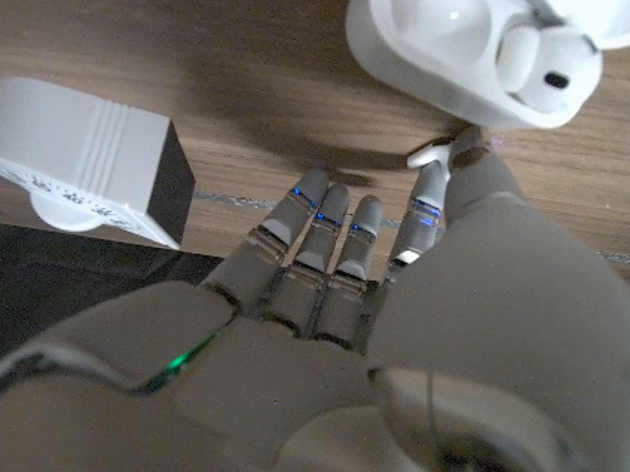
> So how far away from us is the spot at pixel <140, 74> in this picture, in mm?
Roughly 144 mm.
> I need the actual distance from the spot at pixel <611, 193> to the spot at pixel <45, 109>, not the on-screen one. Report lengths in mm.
Estimated: 265 mm.
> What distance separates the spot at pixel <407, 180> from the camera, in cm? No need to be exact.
18 cm.
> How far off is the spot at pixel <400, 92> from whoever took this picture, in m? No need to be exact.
Close to 0.12 m.
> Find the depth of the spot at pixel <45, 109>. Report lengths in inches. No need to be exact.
Maybe 6 in.
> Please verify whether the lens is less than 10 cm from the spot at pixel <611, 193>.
no
